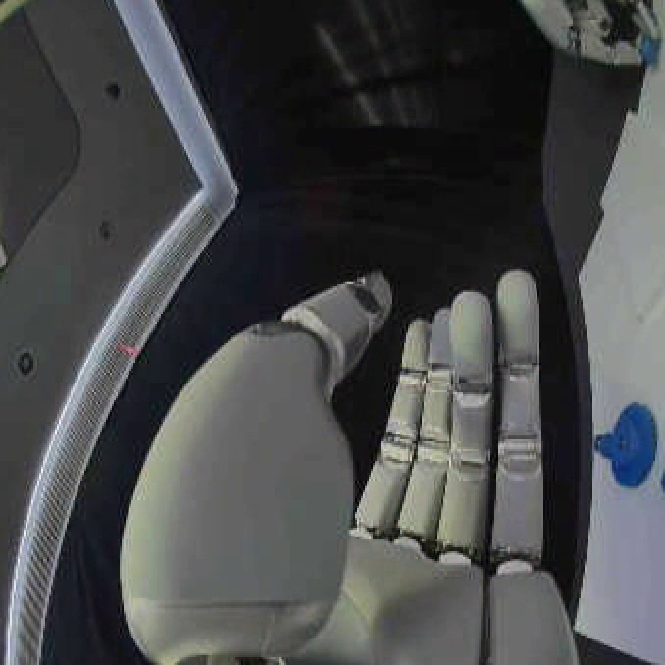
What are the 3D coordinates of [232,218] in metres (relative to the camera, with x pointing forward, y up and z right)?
(1.430, 0.527, -0.562)

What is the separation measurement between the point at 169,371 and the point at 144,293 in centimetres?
42.6

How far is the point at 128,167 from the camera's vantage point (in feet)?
3.412

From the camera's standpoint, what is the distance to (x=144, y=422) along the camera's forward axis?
95.5 centimetres

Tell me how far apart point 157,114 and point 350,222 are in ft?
3.690

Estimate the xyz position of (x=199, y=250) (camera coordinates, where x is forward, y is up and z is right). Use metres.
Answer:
(1.385, 0.385, -0.741)

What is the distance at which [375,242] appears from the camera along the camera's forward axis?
0.962 meters

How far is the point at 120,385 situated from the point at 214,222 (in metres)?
0.876

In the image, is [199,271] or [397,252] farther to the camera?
[199,271]

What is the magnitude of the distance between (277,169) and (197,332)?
79.9 centimetres

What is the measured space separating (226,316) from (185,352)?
22.6cm

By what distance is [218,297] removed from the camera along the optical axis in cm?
113.4

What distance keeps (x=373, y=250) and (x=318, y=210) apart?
0.364 metres

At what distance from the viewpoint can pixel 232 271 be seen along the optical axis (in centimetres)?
118.6

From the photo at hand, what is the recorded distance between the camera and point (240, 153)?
4.468ft

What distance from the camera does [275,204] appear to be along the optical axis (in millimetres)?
1326

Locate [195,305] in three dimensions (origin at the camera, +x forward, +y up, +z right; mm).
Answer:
(1176, 118, -646)

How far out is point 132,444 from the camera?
927 mm

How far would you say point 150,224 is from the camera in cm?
119.4

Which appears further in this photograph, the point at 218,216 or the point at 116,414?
the point at 218,216
